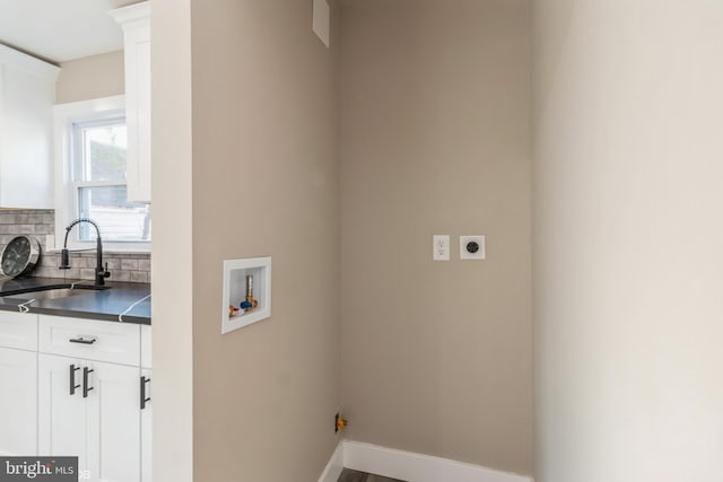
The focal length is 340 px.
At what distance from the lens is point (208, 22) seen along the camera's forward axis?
92 cm

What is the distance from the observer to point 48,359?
1.55m

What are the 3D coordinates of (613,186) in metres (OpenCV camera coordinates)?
(0.46, -0.10, 0.62)

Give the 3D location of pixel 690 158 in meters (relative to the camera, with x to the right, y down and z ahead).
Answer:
(0.38, -0.10, 0.39)

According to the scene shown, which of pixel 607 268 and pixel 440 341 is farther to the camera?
pixel 440 341

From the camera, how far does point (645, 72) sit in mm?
488

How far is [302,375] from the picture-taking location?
4.85 feet

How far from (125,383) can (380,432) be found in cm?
126

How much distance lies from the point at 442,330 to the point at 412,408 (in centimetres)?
45

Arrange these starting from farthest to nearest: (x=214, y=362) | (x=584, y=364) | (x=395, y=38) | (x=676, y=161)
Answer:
(x=395, y=38), (x=214, y=362), (x=584, y=364), (x=676, y=161)

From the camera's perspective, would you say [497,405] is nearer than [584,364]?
No

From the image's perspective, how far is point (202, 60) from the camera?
35.6 inches

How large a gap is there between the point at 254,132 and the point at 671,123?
3.43 ft

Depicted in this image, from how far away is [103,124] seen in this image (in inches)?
92.7

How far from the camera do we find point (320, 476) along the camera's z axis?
1.64 m

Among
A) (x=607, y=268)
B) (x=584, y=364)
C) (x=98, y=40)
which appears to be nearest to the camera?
(x=607, y=268)

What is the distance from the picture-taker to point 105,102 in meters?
2.27

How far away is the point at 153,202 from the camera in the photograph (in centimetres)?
91

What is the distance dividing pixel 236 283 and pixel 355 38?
1527mm

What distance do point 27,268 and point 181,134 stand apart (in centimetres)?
266

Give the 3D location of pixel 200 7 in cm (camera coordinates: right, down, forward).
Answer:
(-43, -62, 89)

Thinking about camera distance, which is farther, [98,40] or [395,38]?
[98,40]

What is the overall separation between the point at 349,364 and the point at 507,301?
92cm
